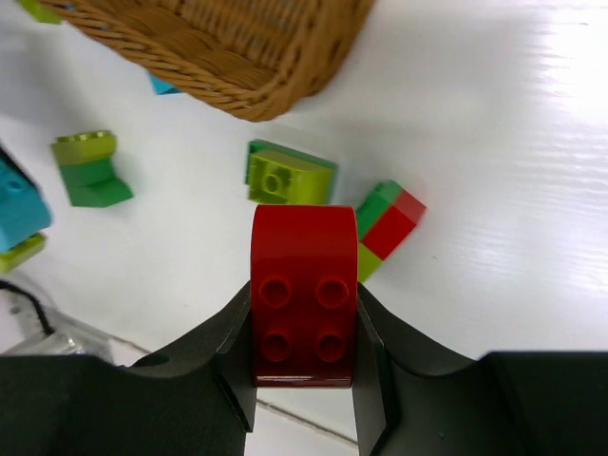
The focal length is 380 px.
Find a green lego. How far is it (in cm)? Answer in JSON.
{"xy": [91, 146], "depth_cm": 30.8}
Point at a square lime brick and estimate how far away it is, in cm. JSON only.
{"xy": [281, 178], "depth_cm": 23.1}
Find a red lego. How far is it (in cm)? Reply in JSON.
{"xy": [302, 244], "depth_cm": 10.9}
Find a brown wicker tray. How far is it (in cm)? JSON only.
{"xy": [245, 56], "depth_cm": 23.4}
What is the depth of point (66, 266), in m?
0.44
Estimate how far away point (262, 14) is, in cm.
22.1
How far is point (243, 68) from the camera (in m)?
0.22
